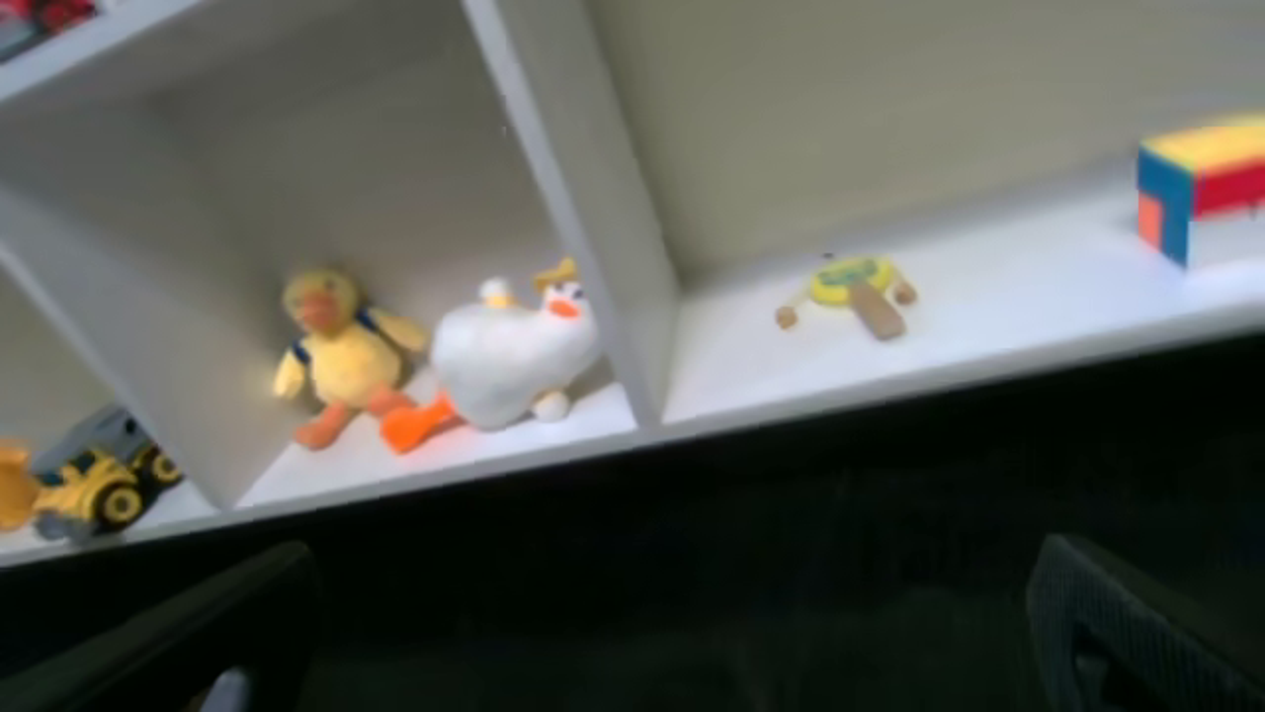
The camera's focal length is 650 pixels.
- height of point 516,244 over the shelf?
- 2.8 inches
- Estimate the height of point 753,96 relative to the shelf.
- 4.4 inches
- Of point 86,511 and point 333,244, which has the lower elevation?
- point 86,511
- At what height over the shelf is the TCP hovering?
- 5.0 inches
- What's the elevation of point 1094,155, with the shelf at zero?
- 0.0 inches
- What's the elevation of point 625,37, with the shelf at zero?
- 6.9 inches
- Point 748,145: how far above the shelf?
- 3.2 inches
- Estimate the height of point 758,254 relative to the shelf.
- 0.0 inches
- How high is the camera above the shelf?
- 7.8 inches
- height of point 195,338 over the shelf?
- 4.1 inches
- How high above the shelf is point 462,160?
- 5.5 inches
